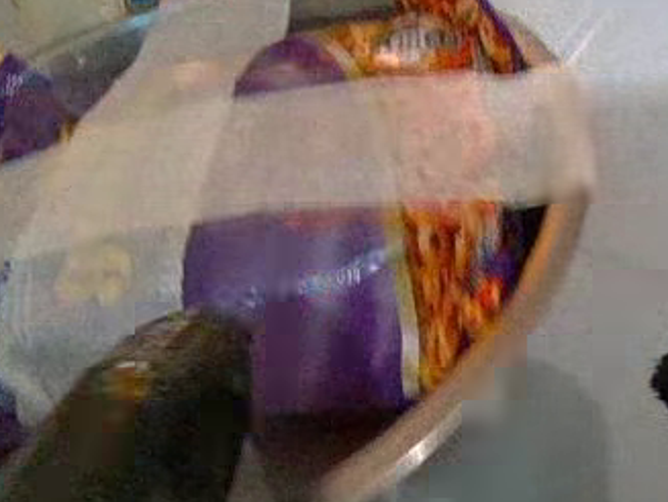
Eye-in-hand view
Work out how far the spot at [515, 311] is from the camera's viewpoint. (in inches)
4.3 inches
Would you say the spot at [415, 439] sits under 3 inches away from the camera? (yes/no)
no
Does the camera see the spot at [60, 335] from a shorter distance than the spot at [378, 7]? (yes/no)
yes
